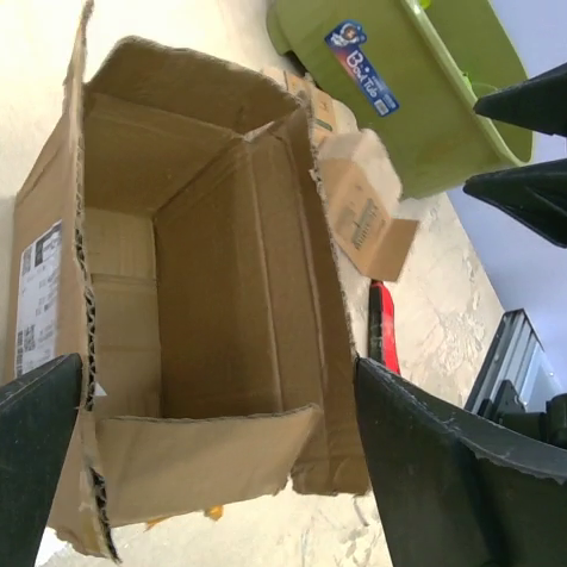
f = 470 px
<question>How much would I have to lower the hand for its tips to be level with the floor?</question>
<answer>8.2 in</answer>
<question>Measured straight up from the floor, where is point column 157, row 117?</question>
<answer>5.0 in</answer>
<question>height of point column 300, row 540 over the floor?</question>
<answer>0.0 in</answer>
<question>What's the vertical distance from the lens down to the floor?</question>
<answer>13.0 in</answer>
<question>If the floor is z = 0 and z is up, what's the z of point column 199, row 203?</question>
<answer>3.1 in</answer>
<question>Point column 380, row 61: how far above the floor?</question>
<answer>4.2 in</answer>
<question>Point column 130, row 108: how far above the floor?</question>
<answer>5.0 in</answer>
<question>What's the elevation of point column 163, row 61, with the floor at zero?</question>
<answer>6.5 in</answer>
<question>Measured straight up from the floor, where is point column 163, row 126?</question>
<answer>4.8 in</answer>
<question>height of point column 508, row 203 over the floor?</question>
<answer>8.8 in</answer>
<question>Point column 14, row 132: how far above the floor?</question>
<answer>0.0 in</answer>
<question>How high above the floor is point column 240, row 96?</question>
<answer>6.5 in</answer>
